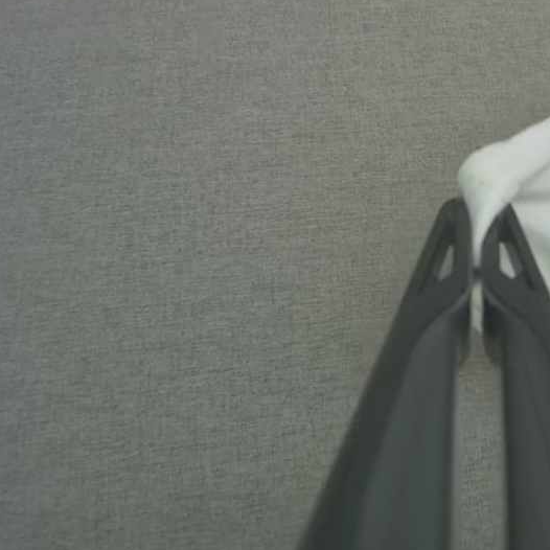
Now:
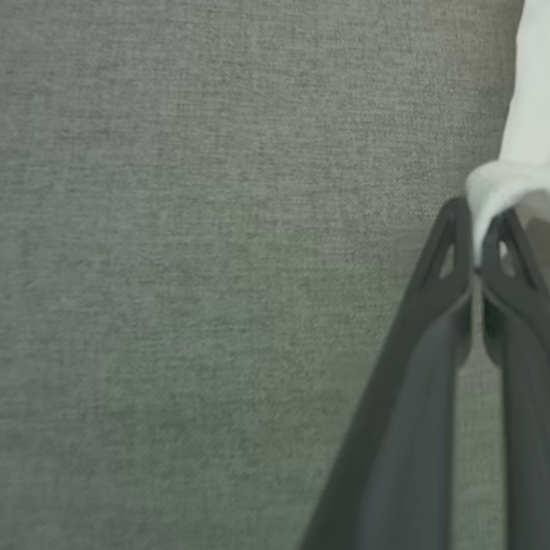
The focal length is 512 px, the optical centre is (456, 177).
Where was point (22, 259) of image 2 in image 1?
out of view
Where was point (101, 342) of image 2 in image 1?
out of view
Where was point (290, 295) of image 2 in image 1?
out of view
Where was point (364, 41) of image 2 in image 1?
[296, 449]
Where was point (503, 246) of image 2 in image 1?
on the gripper
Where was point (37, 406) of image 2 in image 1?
out of view
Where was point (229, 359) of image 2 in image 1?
out of view
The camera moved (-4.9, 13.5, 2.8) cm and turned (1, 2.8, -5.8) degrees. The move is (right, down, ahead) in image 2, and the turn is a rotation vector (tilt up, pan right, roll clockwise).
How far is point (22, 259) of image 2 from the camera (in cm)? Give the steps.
In image 1: out of view, so can't triangulate
Estimated depth ~ 11.2 cm
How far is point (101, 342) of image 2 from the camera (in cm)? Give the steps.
In image 1: out of view, so can't triangulate
Estimated depth ~ 11.1 cm
